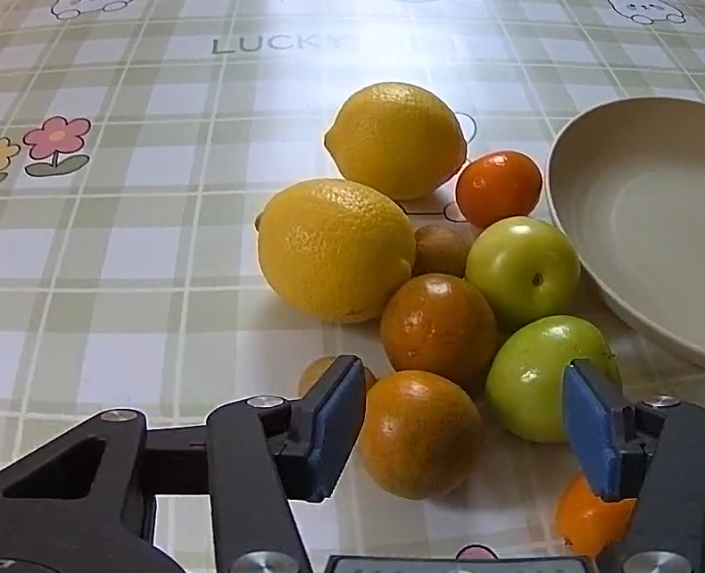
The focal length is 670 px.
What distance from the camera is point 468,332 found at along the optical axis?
23.6 centimetres

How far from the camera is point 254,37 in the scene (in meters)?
0.431

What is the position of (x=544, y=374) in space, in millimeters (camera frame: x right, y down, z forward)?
(64, 31, 220)

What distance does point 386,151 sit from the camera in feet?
0.967

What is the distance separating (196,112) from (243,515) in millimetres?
333

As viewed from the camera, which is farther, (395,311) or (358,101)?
(358,101)

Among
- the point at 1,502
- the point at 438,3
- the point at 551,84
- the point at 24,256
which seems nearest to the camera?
the point at 1,502

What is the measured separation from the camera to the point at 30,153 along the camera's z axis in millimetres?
346

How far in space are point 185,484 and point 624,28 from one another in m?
0.499

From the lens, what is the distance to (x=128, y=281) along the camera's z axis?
0.292m

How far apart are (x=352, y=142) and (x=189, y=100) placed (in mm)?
137

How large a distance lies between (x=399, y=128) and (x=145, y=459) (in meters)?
0.225

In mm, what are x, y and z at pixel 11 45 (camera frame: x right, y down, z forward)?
(-259, -167, 425)

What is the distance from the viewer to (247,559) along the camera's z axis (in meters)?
0.068

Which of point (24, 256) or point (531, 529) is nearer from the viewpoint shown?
point (531, 529)

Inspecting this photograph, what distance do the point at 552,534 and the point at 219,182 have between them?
228mm

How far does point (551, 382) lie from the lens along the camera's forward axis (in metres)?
0.218

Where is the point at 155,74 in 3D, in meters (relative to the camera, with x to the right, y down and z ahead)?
(-0.129, -0.131, 0.400)

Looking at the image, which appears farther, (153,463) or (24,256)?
(24,256)

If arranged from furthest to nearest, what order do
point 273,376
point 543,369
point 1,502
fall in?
point 273,376 > point 543,369 > point 1,502

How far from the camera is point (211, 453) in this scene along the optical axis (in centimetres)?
9.5

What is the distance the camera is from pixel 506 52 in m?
0.433

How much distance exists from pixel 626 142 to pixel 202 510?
293 mm
